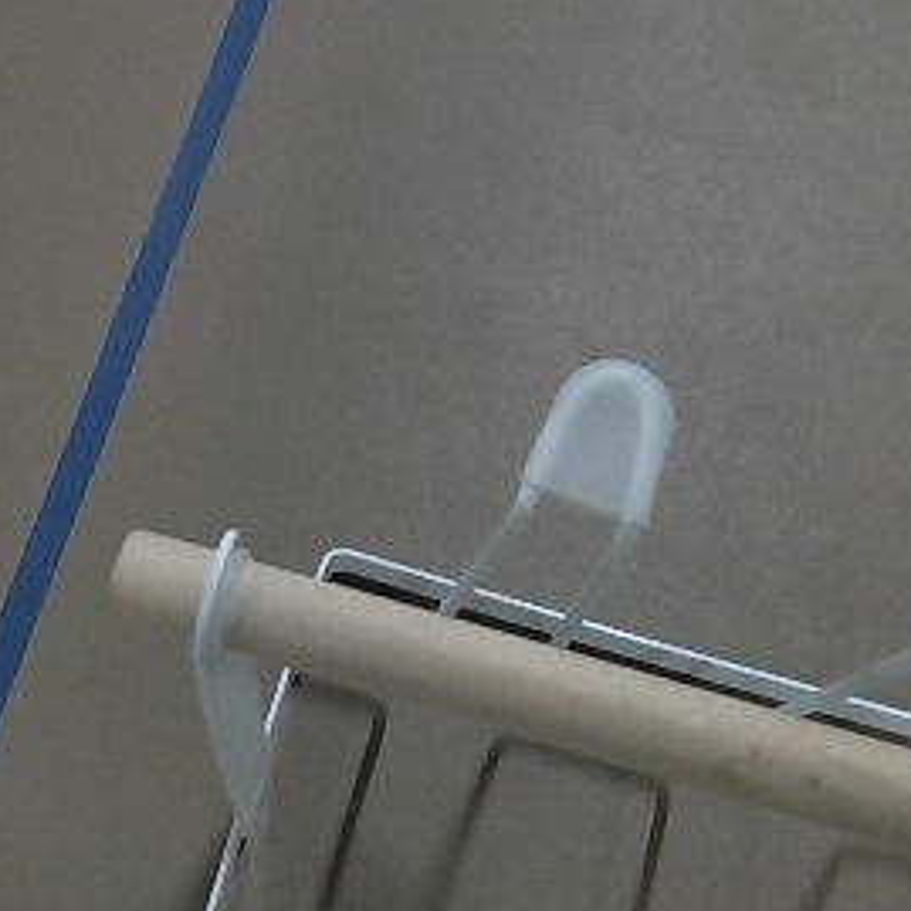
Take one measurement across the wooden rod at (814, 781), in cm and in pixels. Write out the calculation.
Actual span ≈ 1.3 cm
Endpoints: (805, 814), (830, 726)
Span in pixels = sqrt((830 - 805)^2 + (814 - 726)^2) = 91 px
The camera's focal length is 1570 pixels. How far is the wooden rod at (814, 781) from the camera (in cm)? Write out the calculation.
Distance = focal length * actual span / span in pixels = 1570 * 1.3 / 91 = 22.4 cm
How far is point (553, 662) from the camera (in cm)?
21.8
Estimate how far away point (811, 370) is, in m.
0.42
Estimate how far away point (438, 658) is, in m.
0.22
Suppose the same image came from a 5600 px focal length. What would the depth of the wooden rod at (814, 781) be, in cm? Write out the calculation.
Distance = focal length * actual span / span in pixels = 5600 * 1.3 / 91 = 80.0 cm
